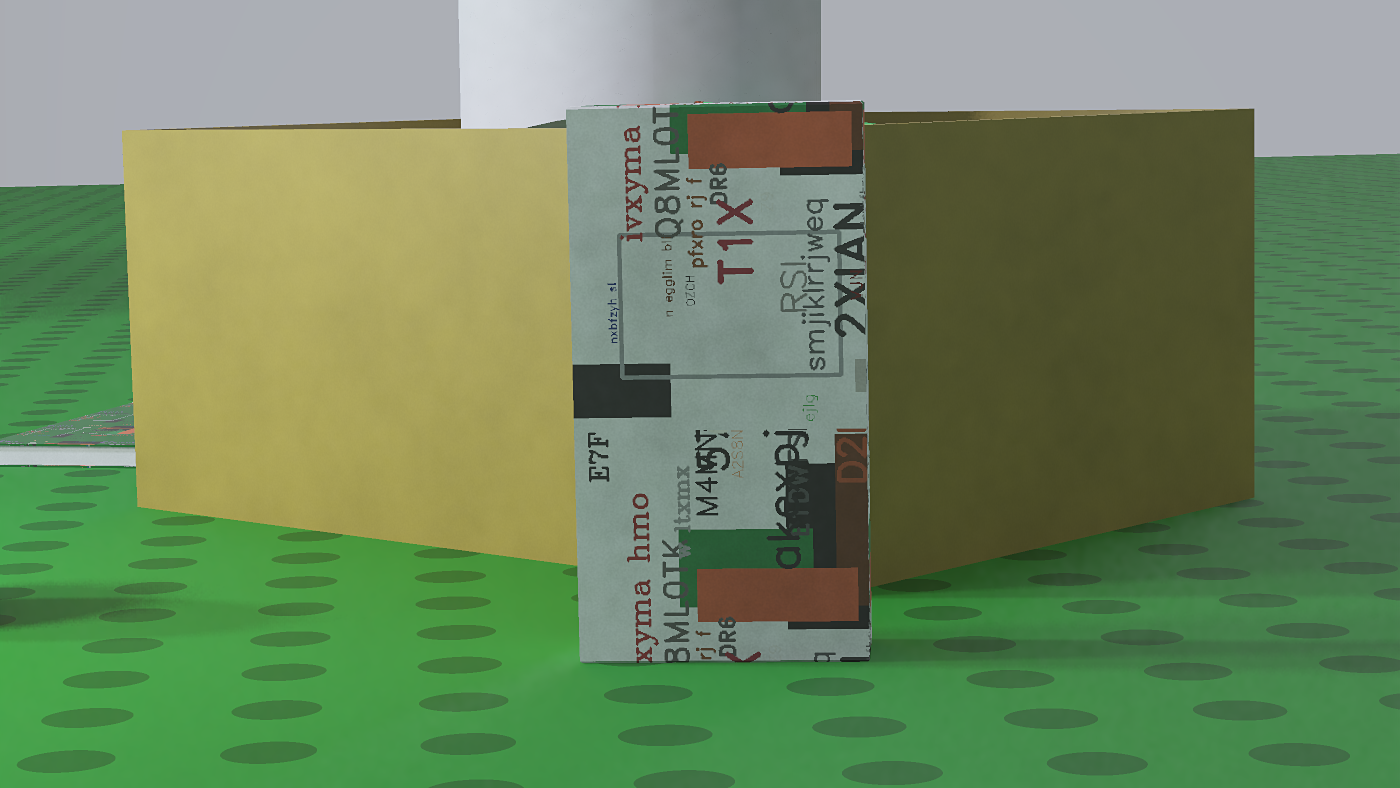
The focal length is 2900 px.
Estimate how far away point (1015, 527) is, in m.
1.137
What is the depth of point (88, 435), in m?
1.488
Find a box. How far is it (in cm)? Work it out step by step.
Pixel: (720, 381)
Endpoints: (715, 103), (723, 661)
Apparent span = √((723 - 715)² + (661 - 103)²) = 558 px
True span ≈ 18.0 cm
Depth = focal length · true span / apparent span = 2900 · 18.0 / 558 = 93.5 cm
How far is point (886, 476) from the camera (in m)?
1.073
